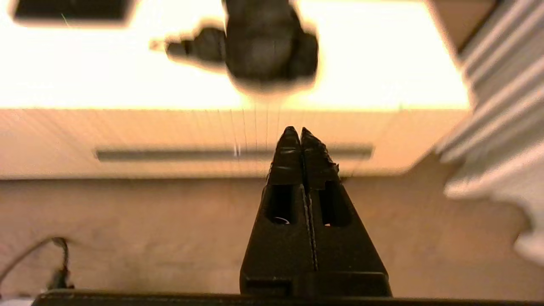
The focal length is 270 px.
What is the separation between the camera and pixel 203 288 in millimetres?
690

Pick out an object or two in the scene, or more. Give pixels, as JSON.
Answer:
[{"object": "umbrella", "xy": [263, 47]}]

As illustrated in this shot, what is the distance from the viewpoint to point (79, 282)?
0.699 metres
